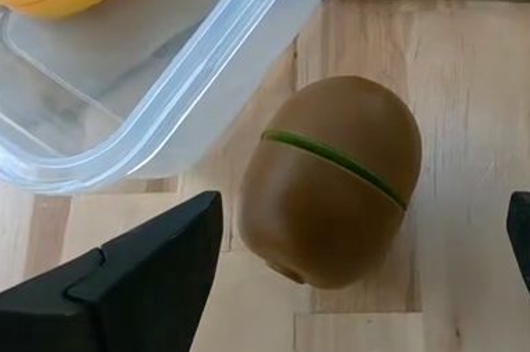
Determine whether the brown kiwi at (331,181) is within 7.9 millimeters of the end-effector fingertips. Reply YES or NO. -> NO
